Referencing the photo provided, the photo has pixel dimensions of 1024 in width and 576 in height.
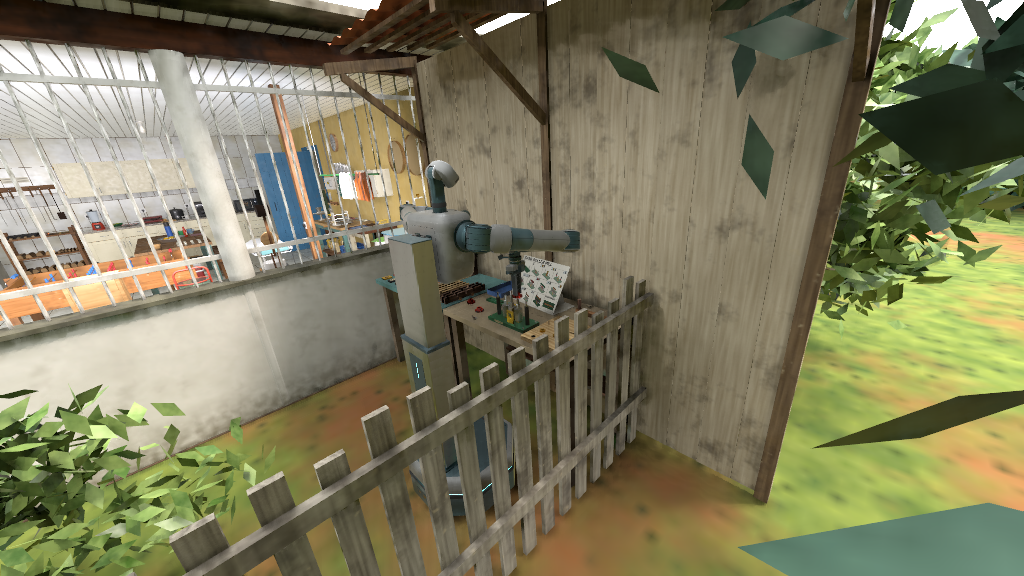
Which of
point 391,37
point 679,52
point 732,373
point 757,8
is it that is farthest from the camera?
point 391,37

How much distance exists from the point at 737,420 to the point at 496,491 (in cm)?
125.6

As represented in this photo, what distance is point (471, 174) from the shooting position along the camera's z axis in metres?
2.738

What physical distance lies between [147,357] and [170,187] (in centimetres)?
753.7

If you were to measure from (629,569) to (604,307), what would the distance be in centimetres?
126.5

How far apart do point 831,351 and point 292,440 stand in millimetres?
4206

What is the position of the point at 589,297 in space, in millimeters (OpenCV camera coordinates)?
(483, 59, 2253)

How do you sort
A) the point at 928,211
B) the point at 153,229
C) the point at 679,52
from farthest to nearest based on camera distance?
the point at 153,229
the point at 679,52
the point at 928,211

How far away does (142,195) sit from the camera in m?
7.402

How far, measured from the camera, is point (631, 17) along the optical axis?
1620mm

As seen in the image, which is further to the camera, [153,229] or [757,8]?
[153,229]

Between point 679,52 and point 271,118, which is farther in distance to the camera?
point 271,118

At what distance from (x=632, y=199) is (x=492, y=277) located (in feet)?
4.329

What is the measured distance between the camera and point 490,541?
53.89 inches

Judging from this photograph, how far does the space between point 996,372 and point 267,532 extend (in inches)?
174.68

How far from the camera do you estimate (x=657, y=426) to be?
2.157 m

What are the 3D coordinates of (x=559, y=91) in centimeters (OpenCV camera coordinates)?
(26.1, -108.1, 198.8)

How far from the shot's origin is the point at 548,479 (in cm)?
158.3

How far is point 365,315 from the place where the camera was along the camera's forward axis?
3088mm

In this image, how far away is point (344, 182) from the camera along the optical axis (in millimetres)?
3692

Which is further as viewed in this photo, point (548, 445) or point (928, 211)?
point (548, 445)

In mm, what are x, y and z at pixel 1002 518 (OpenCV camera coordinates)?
(251, 118, 185)

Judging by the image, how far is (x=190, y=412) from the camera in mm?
2391
